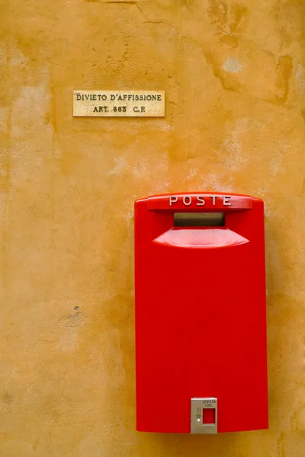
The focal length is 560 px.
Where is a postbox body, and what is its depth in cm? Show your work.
Location: (199, 314)
Edge pixels: (199, 193), (201, 430)
Apparent size = sqrt((201 - 199)^2 + (430 - 193)^2) = 237 px
Physical size ≈ 61.1 cm
Distance from the camera = focal length * physical size / apparent size = 560 * 61.1 / 237 = 144.4 cm
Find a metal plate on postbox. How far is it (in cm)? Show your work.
Location: (200, 415)
Edge pixels: (203, 397), (203, 433)
Apparent size = 433 - 397 = 36 px
Physical size ≈ 9.1 cm
Distance from the camera = focal length * physical size / apparent size = 560 * 9.1 / 36 = 141.6 cm
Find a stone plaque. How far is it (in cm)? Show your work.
Location: (119, 103)
Edge pixels: (73, 103), (164, 103)
Apparent size = 164 - 73 = 91 px
Physical size ≈ 26.9 cm
Distance from the camera = focal length * physical size / apparent size = 560 * 26.9 / 91 = 165.5 cm
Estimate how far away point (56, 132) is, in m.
1.67
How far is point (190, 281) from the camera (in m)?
1.45
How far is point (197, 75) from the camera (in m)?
1.68
